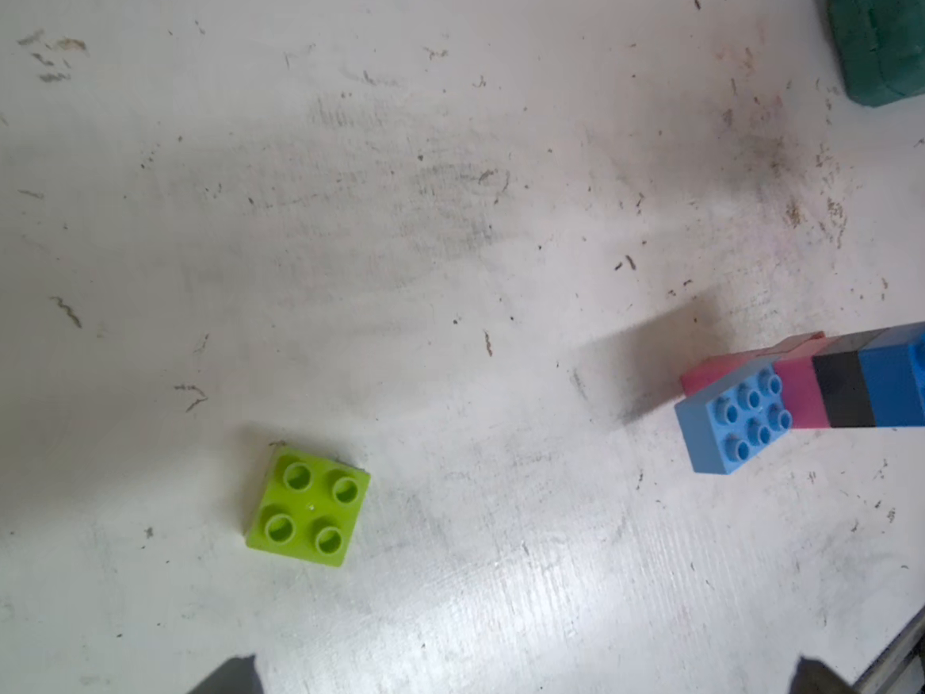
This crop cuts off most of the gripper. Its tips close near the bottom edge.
Prompt: Are you pointing at the lime green lego brick closely enough that the miss is under 40 mm? (yes/no)
Response: No

Prompt: The lime green lego brick — how far ahead of the fingertips along the approach axis (millimetres)? A rough figure will do.
Response: Approximately 83 mm

